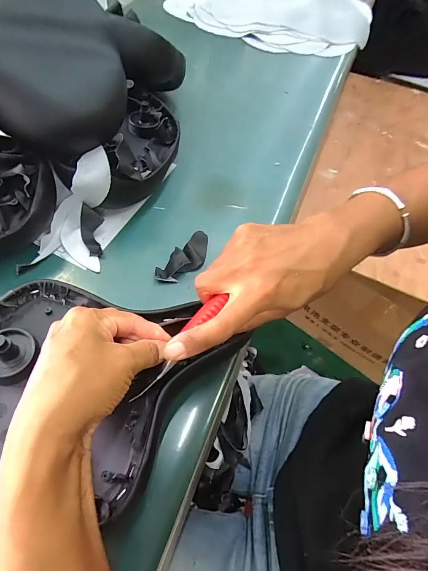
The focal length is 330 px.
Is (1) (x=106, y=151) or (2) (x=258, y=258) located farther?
(1) (x=106, y=151)

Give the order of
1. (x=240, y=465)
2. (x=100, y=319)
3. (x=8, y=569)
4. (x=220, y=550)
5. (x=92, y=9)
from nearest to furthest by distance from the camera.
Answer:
(x=8, y=569), (x=100, y=319), (x=92, y=9), (x=220, y=550), (x=240, y=465)

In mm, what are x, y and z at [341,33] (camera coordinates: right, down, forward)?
(281, -565, 771)

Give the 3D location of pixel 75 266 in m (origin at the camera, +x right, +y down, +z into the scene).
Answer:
(-0.155, -0.020, 0.345)

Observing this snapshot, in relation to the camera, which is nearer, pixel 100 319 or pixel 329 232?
pixel 100 319

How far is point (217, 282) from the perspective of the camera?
0.245 meters

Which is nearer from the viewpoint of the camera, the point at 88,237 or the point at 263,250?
the point at 263,250

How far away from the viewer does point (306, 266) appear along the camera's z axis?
0.780ft

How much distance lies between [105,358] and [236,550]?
320mm

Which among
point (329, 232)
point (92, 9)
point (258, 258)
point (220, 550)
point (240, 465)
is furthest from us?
point (240, 465)

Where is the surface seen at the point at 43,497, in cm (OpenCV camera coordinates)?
(-7.5, 9.3, 13.5)

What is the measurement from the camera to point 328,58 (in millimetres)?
718

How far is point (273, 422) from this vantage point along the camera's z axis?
433 mm

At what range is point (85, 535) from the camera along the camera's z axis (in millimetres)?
147

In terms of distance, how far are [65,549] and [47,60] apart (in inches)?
14.81

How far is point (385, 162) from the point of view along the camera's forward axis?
88.1 cm

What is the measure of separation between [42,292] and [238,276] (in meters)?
0.162

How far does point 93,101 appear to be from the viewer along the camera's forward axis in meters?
0.324

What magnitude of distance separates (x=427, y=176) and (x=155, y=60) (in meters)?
0.350

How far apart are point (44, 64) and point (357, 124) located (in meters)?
0.901

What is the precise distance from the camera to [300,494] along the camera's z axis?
338mm

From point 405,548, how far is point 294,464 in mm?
225

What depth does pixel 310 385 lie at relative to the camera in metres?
0.433
